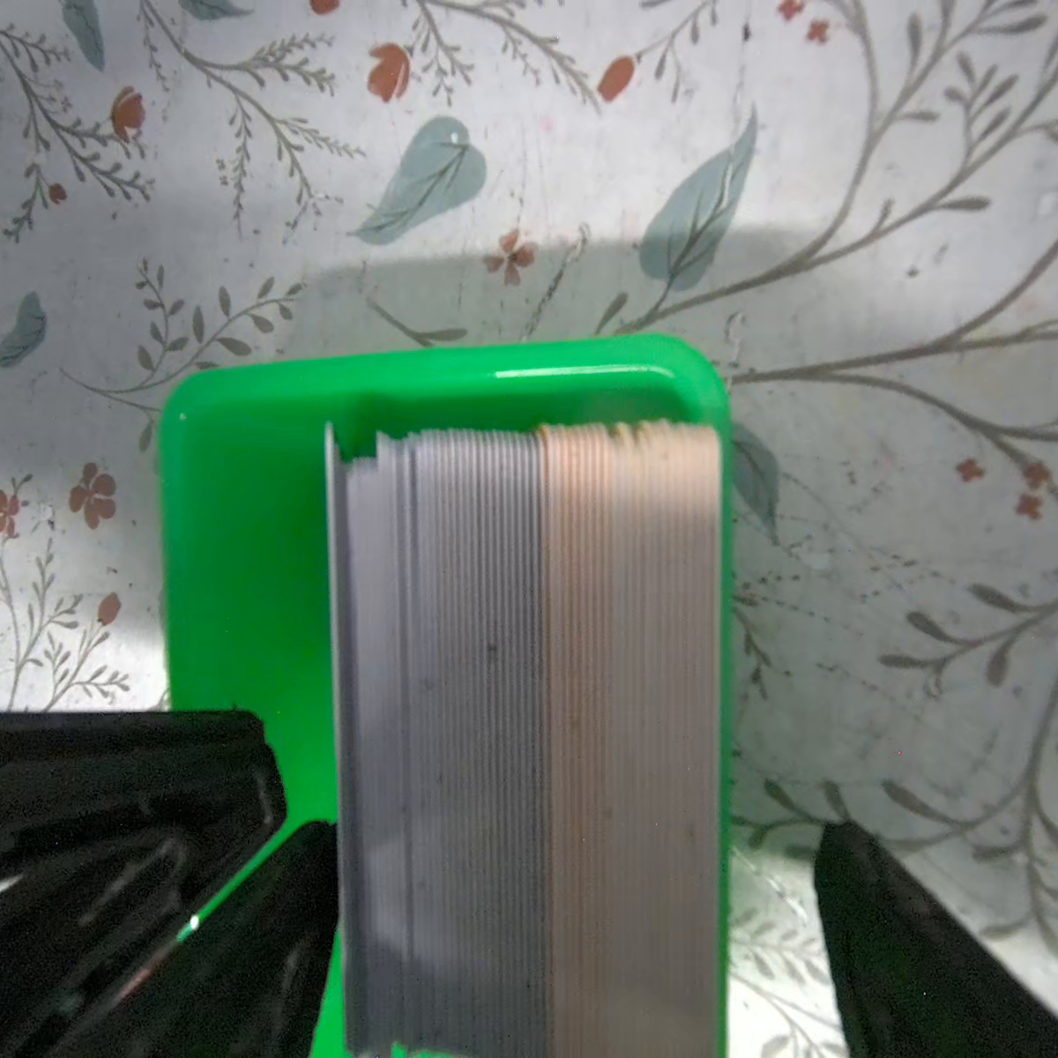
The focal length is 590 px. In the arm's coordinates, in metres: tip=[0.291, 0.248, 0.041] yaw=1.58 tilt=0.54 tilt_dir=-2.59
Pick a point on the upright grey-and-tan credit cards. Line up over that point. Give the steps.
Upright grey-and-tan credit cards: pixel (528, 686)
Going straight down, the gripper lands at: (578, 855)
Offset right in the image: about -0.002 m
Offset up in the image: about 0.029 m
Image right, in the arm's axes = (cos(yaw), sin(yaw)) = (cos(1.58), sin(1.58)) = (-0.009, 1.000)
Image up, in the arm's axes = (-sin(yaw), cos(yaw)) = (-1.000, -0.009)
Move = offset right * image right + offset up * image up = -0.002 * (-0.009, 1.000) + 0.029 * (-1.000, -0.009) = (-0.029, -0.002) m
New position = tip + move = (0.291, 0.248) + (-0.029, -0.002) = (0.262, 0.246) m
Distance to move = sqrt((-0.029)^2 + (-0.002)^2) = 0.029 m
Already lined up (within 0.02 m)? 0.029 >= 0.02, so no
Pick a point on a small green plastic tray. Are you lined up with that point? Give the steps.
Small green plastic tray: pixel (244, 549)
Going straight down, the gripper lands at: (578, 855)
Offset right in the image: about -0.060 m
Offset up in the image: about 0.045 m
Image right, in the arm's axes = (cos(yaw), sin(yaw)) = (cos(1.58), sin(1.58)) = (-0.009, 1.000)
Image up, in the arm's axes = (-sin(yaw), cos(yaw)) = (-1.000, -0.009)
Move = offset right * image right + offset up * image up = -0.060 * (-0.009, 1.000) + 0.045 * (-1.000, -0.009) = (-0.044, -0.060) m
New position = tip + move = (0.291, 0.248) + (-0.044, -0.060) = (0.247, 0.188) m
Distance to move = sqrt((-0.044)^2 + (-0.060)^2) = 0.074 m
Lined up (within 0.02 m)? 0.074 >= 0.02, so no
